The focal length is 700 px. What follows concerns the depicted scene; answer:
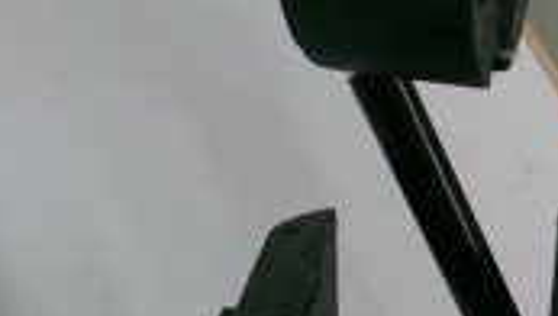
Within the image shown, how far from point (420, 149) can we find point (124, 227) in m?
0.099

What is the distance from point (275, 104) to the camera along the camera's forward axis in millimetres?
238

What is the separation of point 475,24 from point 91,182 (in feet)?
0.400

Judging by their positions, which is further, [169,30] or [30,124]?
[169,30]

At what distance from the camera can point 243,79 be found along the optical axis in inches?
9.26

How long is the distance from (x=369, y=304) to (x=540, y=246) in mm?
123

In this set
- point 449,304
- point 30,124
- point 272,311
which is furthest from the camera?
point 449,304

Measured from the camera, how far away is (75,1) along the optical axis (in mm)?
210

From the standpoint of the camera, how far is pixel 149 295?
0.539 ft

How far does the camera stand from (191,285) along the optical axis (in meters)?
0.172

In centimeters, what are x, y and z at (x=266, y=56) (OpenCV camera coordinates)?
(-0.3, -3.5, 25.1)

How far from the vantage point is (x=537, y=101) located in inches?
15.32

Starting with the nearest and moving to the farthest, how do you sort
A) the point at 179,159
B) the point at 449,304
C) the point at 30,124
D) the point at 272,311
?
the point at 272,311, the point at 30,124, the point at 179,159, the point at 449,304

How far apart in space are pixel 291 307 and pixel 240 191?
127 millimetres

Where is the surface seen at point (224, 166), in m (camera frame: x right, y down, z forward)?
(-0.015, 0.003, 0.205)

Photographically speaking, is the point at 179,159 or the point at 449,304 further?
the point at 449,304

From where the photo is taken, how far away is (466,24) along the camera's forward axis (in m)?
0.072

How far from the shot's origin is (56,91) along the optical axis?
186 mm

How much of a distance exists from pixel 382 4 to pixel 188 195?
122mm

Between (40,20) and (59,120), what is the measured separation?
0.033 m

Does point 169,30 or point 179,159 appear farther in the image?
point 169,30

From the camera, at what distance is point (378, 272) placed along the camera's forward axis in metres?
0.216

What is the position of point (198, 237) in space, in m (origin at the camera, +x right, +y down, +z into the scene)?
(-0.020, 0.020, 0.183)
